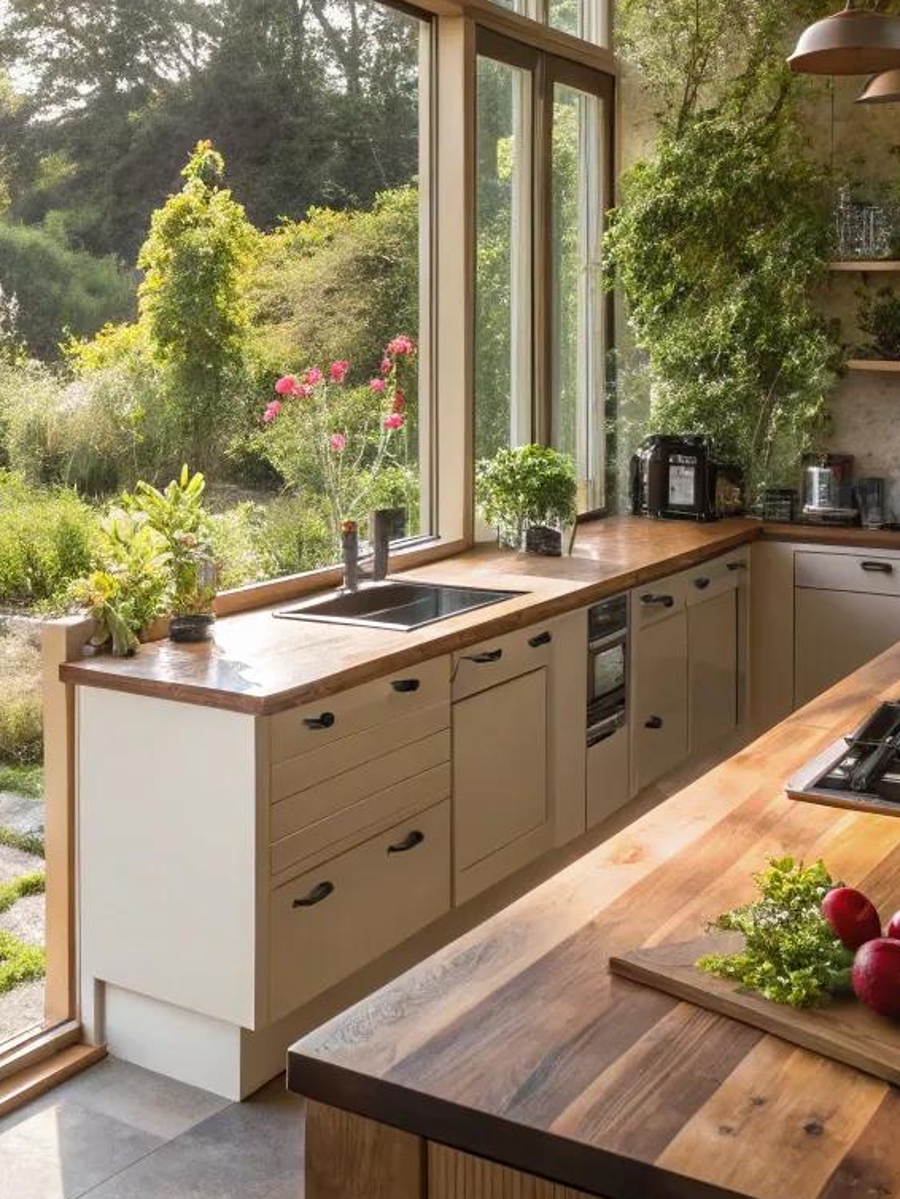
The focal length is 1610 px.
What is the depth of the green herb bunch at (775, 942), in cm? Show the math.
Endpoints: (787, 855), (787, 1006)
True span ~ 14.0 cm
Span in pixels = 1006 - 855 = 151 px
Depth = focal length * true span / span in pixels = 1610 * 14.0 / 151 = 149.3 cm
